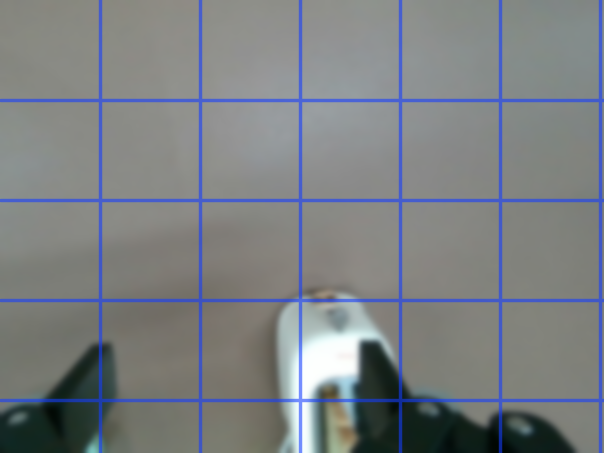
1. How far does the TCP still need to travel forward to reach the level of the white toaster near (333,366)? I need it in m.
About 0.318 meters along the axis.
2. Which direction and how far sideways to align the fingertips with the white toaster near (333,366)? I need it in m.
That's 0.097 meters right.
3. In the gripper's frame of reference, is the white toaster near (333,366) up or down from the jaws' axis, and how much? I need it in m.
Estimate: 0.184 meters down.
